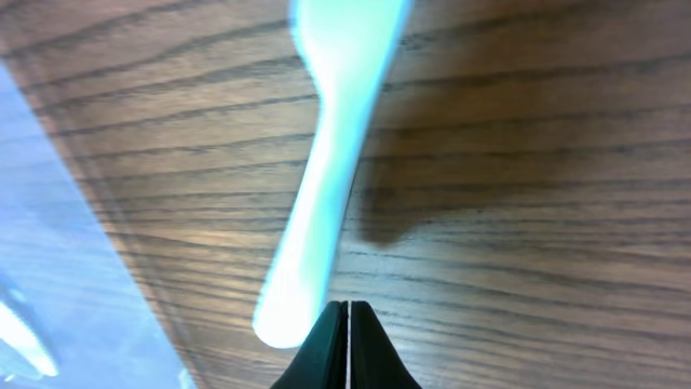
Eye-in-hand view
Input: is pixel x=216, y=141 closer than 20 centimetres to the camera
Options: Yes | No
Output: Yes
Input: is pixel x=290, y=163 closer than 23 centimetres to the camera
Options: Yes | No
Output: Yes
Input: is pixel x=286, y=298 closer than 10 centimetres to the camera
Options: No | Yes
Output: No
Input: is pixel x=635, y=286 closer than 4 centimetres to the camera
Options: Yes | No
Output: No
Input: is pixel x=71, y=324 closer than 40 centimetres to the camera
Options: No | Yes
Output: Yes
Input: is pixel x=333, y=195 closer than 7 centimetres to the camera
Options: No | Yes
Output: No
